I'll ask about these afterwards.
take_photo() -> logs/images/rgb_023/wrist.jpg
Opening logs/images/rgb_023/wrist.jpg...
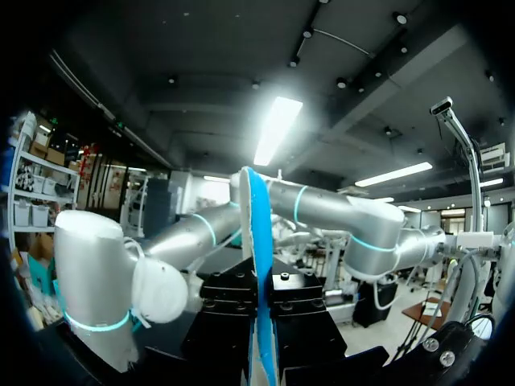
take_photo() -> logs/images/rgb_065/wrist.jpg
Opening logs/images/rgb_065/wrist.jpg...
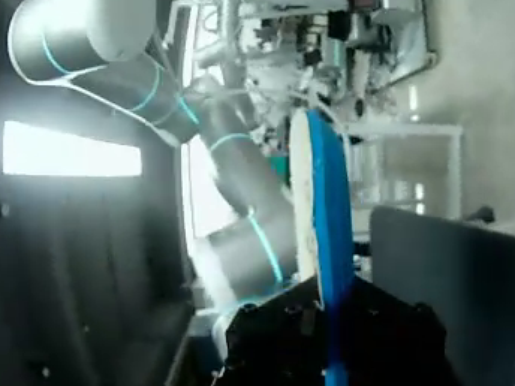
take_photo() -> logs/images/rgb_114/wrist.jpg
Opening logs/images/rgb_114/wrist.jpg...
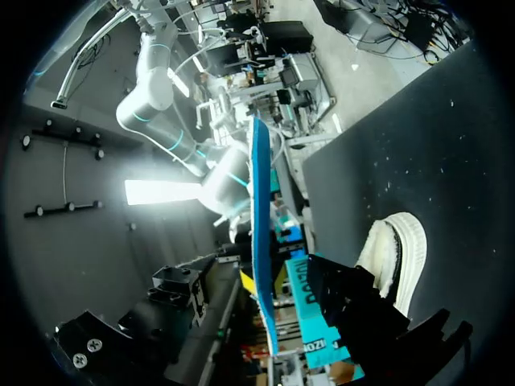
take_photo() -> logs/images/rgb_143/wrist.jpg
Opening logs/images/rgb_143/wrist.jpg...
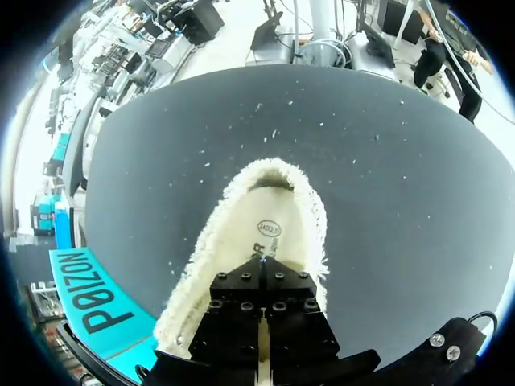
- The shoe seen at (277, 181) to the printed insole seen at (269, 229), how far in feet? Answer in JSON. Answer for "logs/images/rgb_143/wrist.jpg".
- {"value_ft": 0.1}
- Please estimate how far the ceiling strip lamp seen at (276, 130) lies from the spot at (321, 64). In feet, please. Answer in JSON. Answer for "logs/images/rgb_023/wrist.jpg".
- {"value_ft": 3.7}
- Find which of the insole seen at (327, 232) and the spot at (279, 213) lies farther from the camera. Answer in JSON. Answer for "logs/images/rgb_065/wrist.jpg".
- {"value": "spot at (279, 213)"}
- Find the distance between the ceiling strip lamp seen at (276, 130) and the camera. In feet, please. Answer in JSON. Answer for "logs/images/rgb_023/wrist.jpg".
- {"value_ft": 7.1}
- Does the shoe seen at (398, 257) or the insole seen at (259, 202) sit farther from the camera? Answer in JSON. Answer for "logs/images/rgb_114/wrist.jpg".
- {"value": "shoe"}
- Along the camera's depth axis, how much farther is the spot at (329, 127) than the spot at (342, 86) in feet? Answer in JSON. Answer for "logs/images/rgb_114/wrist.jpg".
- {"value_ft": 2.0}
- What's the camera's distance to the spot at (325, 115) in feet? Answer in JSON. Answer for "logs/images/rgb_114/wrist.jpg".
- {"value_ft": 5.9}
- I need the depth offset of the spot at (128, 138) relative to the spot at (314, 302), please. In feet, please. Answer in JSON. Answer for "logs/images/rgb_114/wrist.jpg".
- {"value_ft": 5.4}
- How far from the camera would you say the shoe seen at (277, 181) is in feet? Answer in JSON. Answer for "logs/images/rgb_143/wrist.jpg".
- {"value_ft": 0.3}
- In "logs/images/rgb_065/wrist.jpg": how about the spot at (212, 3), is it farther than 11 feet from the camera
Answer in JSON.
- {"value": false}
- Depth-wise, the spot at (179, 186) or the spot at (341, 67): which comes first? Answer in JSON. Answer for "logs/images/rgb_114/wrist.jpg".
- {"value": "spot at (341, 67)"}
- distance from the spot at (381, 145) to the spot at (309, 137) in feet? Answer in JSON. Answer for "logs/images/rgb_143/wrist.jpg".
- {"value_ft": 0.2}
